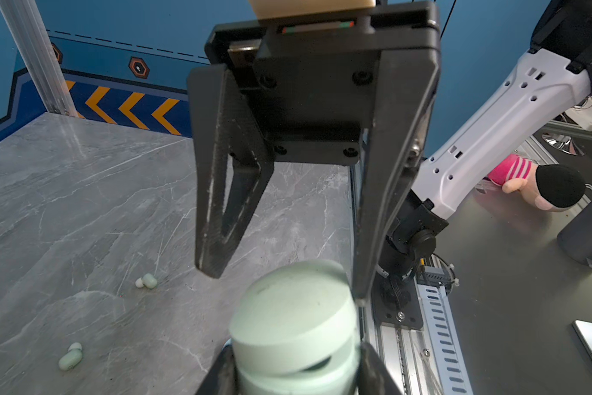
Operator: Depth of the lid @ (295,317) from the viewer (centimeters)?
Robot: 8.2
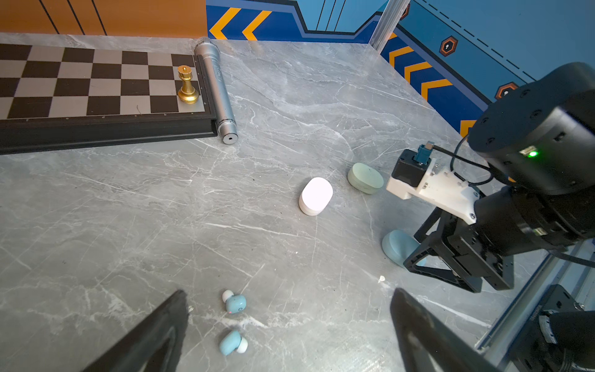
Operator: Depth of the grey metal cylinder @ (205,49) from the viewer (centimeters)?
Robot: 39.4
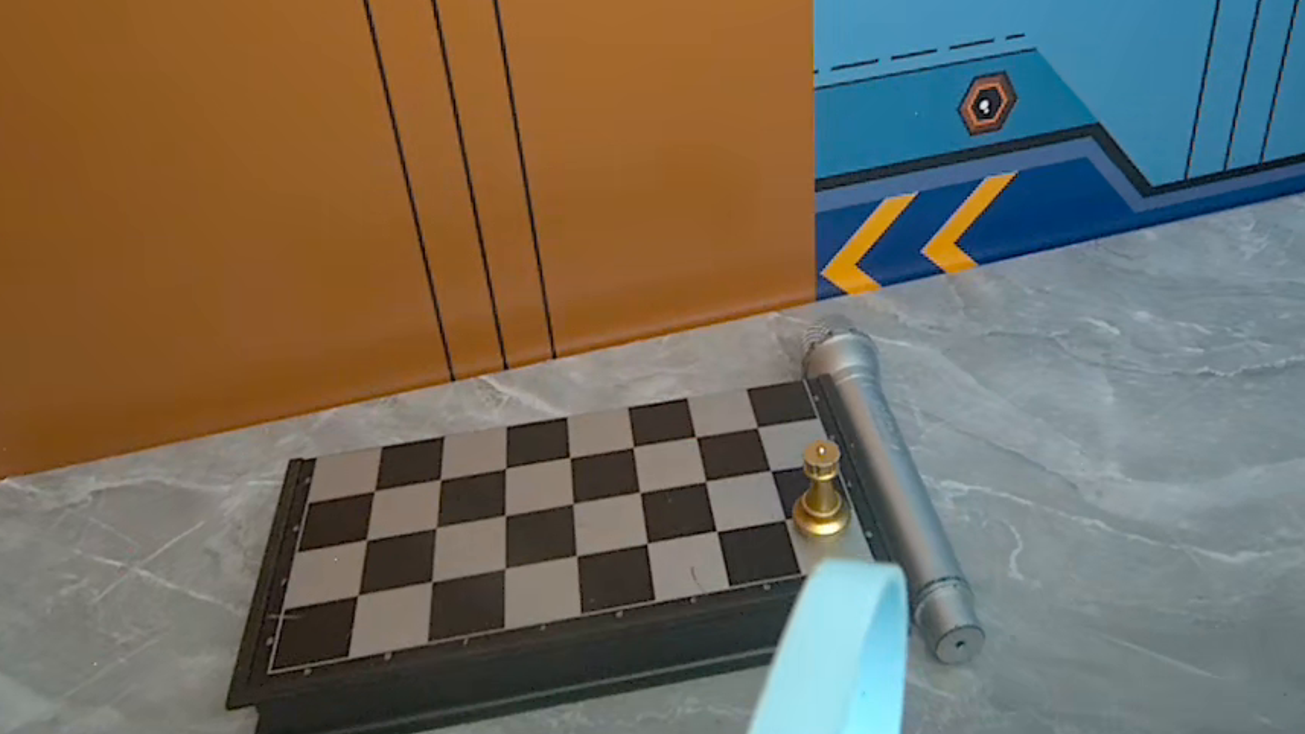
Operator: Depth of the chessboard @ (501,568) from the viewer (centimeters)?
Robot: 50.7
